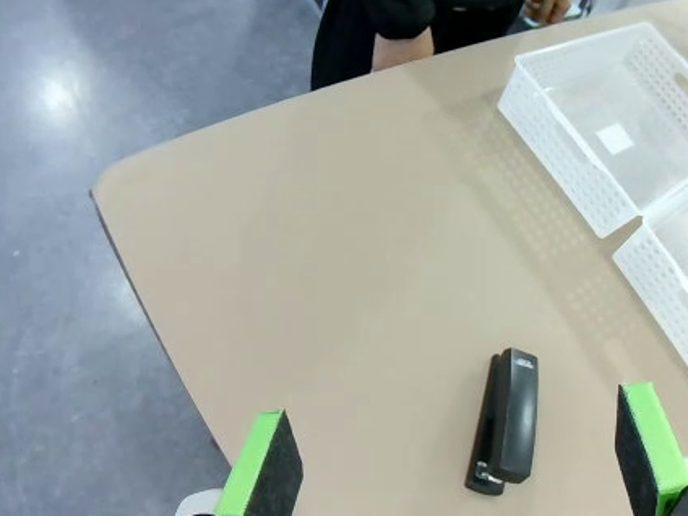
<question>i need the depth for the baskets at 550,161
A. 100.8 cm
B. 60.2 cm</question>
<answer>B</answer>
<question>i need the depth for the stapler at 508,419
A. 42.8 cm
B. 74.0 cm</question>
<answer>A</answer>
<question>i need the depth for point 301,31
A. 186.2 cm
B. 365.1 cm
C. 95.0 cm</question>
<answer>A</answer>
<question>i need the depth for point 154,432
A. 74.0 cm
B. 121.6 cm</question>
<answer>B</answer>
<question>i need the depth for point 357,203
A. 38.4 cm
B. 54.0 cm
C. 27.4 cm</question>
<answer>B</answer>
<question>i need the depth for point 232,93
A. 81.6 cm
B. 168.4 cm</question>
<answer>B</answer>
